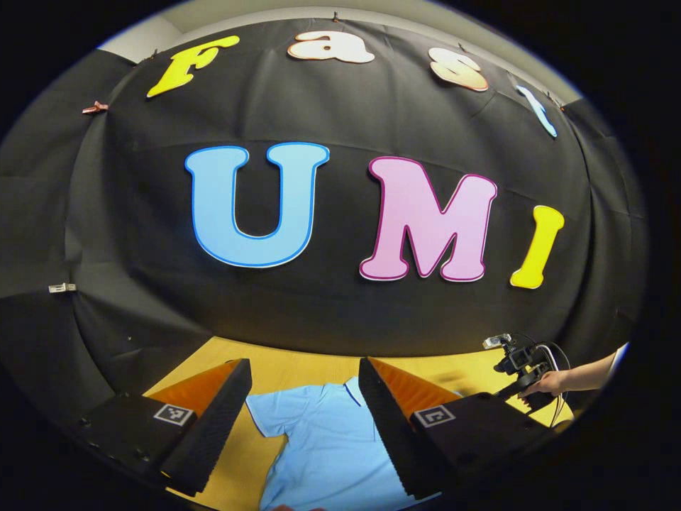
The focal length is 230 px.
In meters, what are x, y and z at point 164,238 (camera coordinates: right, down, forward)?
(-0.465, -0.054, 0.479)

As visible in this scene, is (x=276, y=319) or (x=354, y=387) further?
(x=276, y=319)

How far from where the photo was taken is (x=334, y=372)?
1.883 ft

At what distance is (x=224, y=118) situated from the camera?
16.25 inches

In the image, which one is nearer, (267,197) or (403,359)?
(267,197)

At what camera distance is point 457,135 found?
449 millimetres

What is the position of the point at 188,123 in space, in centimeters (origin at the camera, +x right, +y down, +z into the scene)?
(-37.9, -40.1, 40.0)

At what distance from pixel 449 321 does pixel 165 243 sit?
835mm

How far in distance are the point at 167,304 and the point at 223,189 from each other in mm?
454

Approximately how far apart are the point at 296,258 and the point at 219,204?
0.751ft

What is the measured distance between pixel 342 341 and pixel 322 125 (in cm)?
64.1

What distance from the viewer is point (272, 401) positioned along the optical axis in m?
0.417

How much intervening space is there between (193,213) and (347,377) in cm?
63.5

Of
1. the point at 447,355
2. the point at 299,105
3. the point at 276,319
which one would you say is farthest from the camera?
the point at 447,355

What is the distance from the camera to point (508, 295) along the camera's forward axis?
57.3 centimetres

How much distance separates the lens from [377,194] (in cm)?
48.0

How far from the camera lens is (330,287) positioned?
0.536 m

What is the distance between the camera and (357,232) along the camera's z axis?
49.9 centimetres

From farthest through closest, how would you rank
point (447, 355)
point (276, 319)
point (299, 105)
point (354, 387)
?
point (447, 355) → point (276, 319) → point (354, 387) → point (299, 105)

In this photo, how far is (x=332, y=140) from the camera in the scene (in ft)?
1.469

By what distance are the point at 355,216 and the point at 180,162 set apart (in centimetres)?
46.1

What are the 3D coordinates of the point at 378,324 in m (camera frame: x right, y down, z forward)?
(0.106, 0.210, 0.591)
